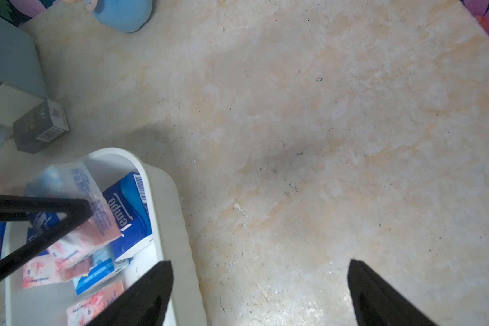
Say the move that gets the fingers lined up with the pink-and-white blossom-printed packet at column 82, row 312.
Answer:
left 17.3 centimetres and down 12.2 centimetres
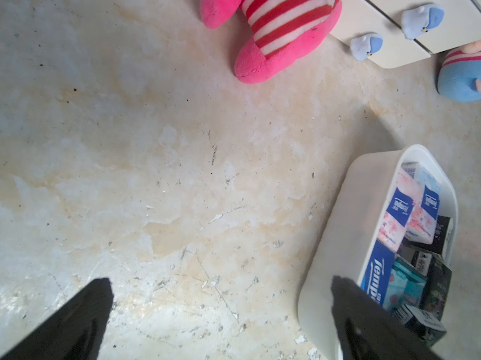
Say the move that gets the fingers lined up with the box at column 420, row 321.
Answer:
right 18.4 centimetres and down 14.3 centimetres
